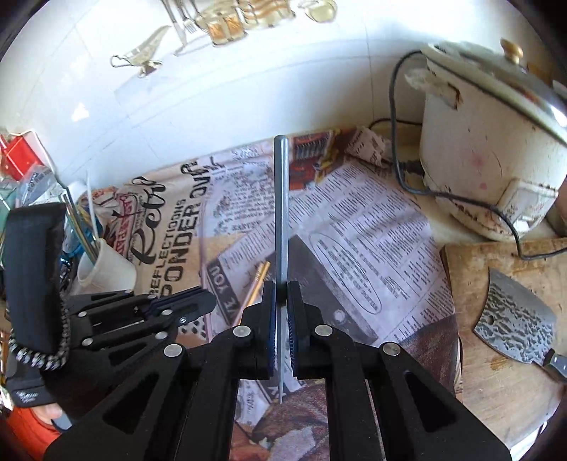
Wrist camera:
### closer one? the spot at column 405, row 237 / the spot at column 417, row 354
A: the spot at column 417, row 354
B: the spot at column 405, row 237
A: the spot at column 417, row 354

### Depth estimate for the white cup at pixel column 106, row 273, please.
A: 45 cm
B: 27 cm
C: 16 cm
D: 73 cm
B: 27 cm

### Tell me if the spot at column 383, row 169 is nearer to the camera than 50 cm.
A: Yes
B: No
A: Yes

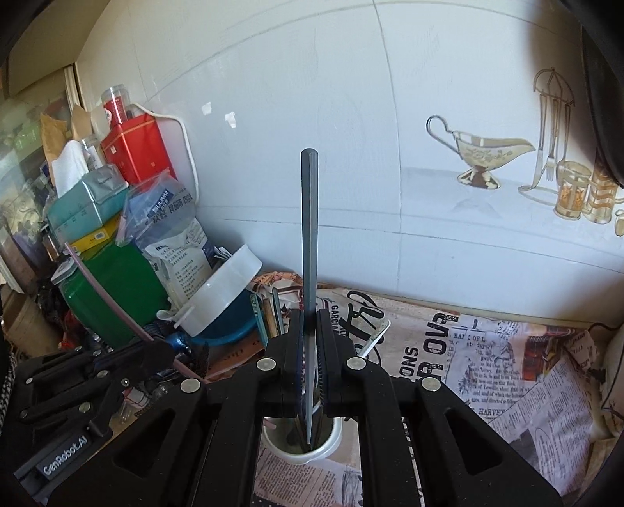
### closer one? the grey chopstick at pixel column 309, row 233 / the spot at column 147, row 314
A: the grey chopstick at pixel column 309, row 233
B: the spot at column 147, row 314
A: the grey chopstick at pixel column 309, row 233

### Depth estimate for the white tiled wall at pixel column 351, row 116, please.
A: 16 cm
B: 7 cm
C: 11 cm
D: 24 cm
D: 24 cm

### Tell me if the spot at column 282, row 288 is nearer to the camera than 80 cm.
A: No
B: Yes
B: Yes

